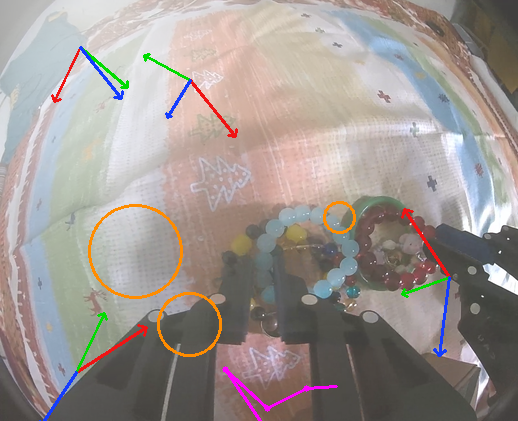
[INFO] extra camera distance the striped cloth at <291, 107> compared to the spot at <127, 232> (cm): 3.2
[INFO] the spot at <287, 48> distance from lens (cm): 18.7
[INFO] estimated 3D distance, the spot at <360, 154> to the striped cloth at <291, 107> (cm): 7.1
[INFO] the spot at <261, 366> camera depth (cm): 10.7
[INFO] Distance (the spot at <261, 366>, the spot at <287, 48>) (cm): 32.5
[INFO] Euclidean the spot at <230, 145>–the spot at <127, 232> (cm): 10.3
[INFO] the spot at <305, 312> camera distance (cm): 7.2
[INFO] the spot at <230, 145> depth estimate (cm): 13.9
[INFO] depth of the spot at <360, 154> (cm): 14.3
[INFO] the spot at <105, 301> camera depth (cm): 11.3
